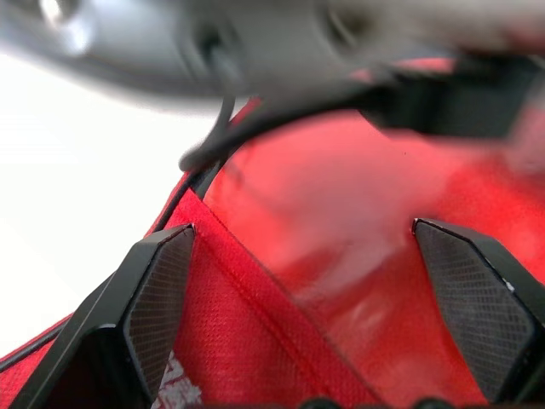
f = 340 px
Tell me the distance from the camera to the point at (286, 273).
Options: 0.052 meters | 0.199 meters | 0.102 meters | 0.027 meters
0.102 meters
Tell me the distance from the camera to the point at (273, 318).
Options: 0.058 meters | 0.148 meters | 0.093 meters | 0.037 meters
0.093 meters
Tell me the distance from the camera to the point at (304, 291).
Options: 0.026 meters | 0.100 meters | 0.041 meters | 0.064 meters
0.100 meters
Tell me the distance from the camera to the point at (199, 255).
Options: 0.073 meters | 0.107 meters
0.107 meters
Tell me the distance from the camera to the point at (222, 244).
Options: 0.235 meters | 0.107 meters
0.107 meters
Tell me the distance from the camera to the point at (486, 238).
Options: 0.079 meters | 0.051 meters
0.079 meters
